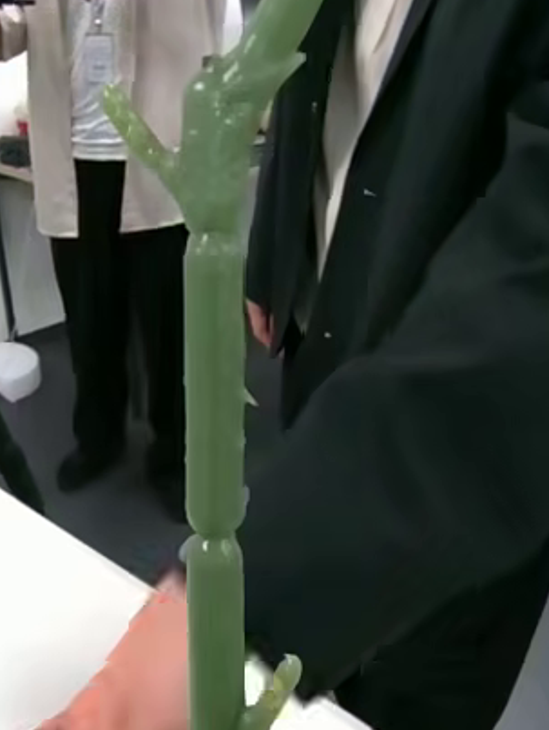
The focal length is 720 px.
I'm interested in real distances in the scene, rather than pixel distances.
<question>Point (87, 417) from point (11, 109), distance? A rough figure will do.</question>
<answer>That's roughly 1.22 meters.</answer>
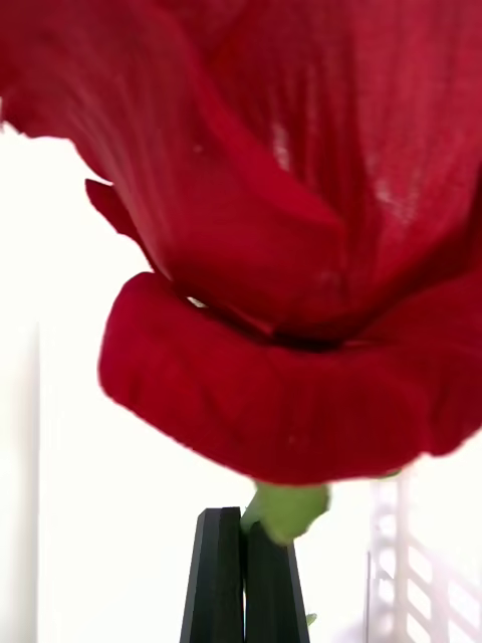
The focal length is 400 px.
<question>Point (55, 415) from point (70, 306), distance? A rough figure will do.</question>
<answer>That's roughly 0.07 meters.</answer>
